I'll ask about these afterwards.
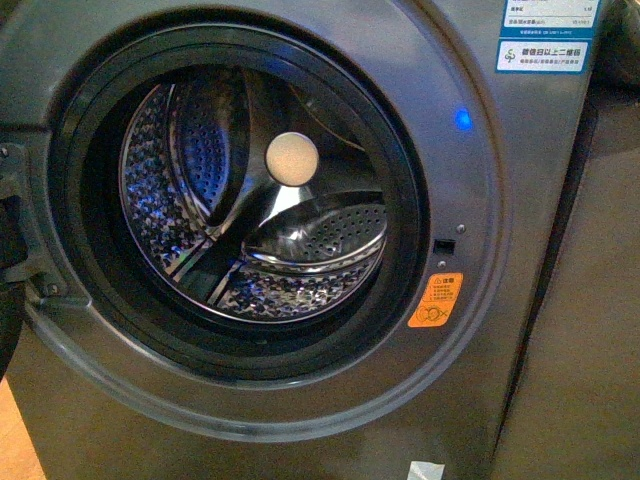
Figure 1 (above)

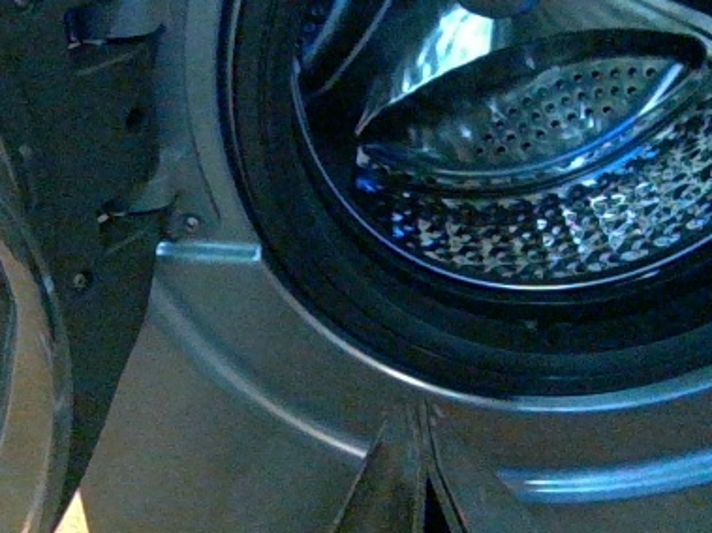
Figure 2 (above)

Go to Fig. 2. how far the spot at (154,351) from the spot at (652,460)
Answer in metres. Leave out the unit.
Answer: 0.33
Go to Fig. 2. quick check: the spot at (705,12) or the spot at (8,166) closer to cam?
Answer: spot at (8,166)
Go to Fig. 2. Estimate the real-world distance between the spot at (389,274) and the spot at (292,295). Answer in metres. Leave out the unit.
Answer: 0.08
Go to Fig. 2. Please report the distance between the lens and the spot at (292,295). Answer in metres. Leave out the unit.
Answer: 0.43
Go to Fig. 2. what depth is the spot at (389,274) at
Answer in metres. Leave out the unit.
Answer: 0.48
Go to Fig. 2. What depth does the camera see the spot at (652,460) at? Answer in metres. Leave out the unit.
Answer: 0.49
